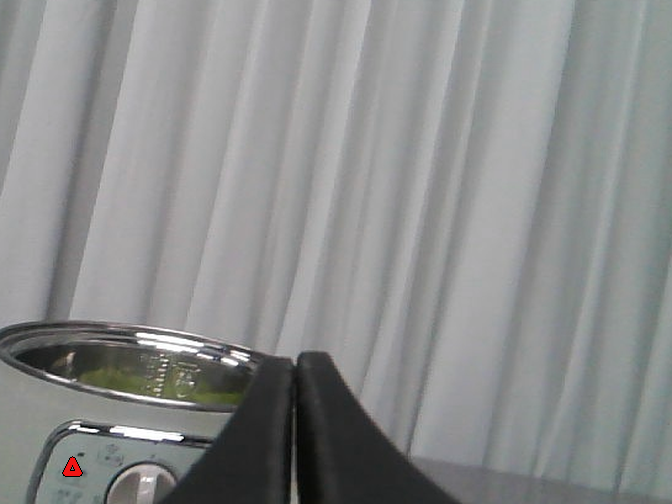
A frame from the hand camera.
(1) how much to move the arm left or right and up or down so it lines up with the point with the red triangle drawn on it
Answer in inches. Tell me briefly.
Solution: Go 4.6 inches to the left and 6.5 inches down.
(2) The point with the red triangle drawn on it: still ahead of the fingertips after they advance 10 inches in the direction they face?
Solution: No
